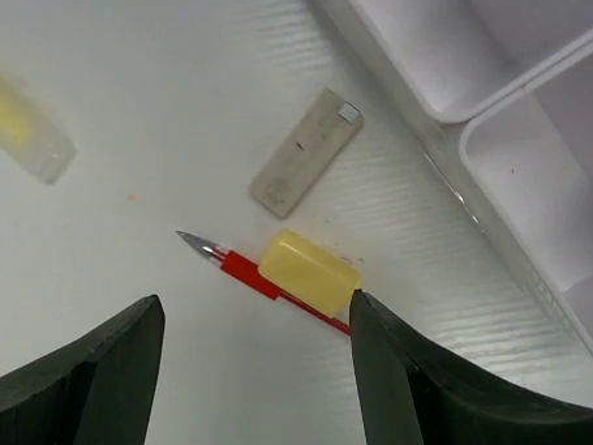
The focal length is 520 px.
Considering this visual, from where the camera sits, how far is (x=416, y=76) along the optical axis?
0.22 metres

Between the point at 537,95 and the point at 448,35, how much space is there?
4.3 centimetres

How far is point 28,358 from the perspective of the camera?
254 millimetres

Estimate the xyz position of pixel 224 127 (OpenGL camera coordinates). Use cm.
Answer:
(-3.2, 4.2, -23.0)

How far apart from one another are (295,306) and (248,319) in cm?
2.3

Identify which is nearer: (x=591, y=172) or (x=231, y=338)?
(x=591, y=172)

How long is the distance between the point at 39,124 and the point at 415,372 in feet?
0.69

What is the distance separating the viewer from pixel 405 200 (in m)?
0.23

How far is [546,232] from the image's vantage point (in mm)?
220

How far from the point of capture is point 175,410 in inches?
9.87

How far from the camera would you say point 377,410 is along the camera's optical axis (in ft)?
0.37

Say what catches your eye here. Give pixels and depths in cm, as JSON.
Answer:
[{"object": "white organiser tray", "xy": [532, 106], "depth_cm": 21.4}, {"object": "tan strip", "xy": [305, 153], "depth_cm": 22.3}, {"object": "red pencil", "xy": [240, 272], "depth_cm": 23.0}, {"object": "pale yellow cap", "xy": [309, 272], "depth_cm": 21.9}]

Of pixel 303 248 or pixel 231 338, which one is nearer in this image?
pixel 303 248

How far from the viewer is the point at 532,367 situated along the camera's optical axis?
0.23m

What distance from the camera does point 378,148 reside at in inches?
8.88

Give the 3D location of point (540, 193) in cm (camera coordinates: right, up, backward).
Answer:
(10.1, 1.2, -21.8)

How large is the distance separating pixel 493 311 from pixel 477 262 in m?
0.02
